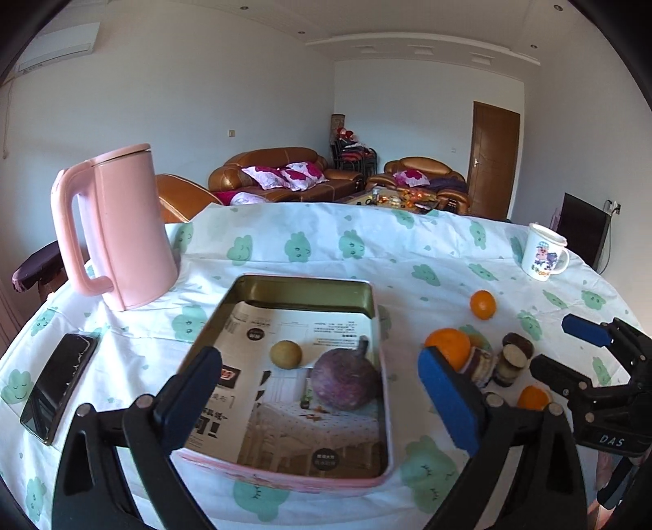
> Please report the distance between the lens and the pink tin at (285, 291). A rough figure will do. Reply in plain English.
From the lens, the pink tin at (285, 291) is about 28 cm away.
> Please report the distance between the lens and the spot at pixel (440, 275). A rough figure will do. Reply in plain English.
From the lens, the spot at pixel (440, 275) is about 37 cm away.
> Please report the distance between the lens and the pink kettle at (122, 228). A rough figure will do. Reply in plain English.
From the lens, the pink kettle at (122, 228) is about 24 cm away.
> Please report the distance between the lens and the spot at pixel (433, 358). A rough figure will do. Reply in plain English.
From the lens, the spot at pixel (433, 358) is about 9 cm away.
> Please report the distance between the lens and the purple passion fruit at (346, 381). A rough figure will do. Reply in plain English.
From the lens, the purple passion fruit at (346, 381) is about 16 cm away.
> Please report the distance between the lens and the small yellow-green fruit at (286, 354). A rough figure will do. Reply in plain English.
From the lens, the small yellow-green fruit at (286, 354) is about 20 cm away.
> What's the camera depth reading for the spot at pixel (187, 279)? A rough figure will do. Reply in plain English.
The camera is separated from the spot at pixel (187, 279) by 33 cm.
